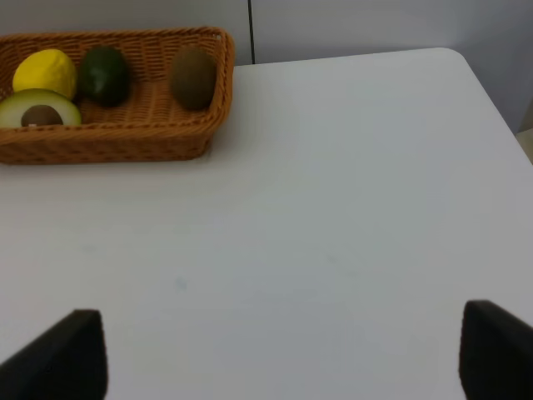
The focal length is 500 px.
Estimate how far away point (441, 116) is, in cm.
57.3
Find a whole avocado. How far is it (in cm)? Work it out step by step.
Position in the image: (104, 74)
Opposite edges: (103, 46), (103, 106)
Span in pixels = 106 - 46 = 60 px
True span: about 6.9 cm
Depth = focal length * true span / span in pixels = 500 * 6.9 / 60 = 57.5 cm
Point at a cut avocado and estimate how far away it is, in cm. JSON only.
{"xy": [38, 111], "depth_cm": 52.1}
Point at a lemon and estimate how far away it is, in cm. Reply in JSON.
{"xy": [46, 72], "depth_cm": 55.7}
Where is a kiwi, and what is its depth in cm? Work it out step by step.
Position in the image: (193, 77)
Opposite edges: (192, 46), (192, 110)
Span in pixels = 110 - 46 = 64 px
True span: about 7.2 cm
Depth = focal length * true span / span in pixels = 500 * 7.2 / 64 = 56.2 cm
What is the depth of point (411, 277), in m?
0.430
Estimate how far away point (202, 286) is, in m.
0.436
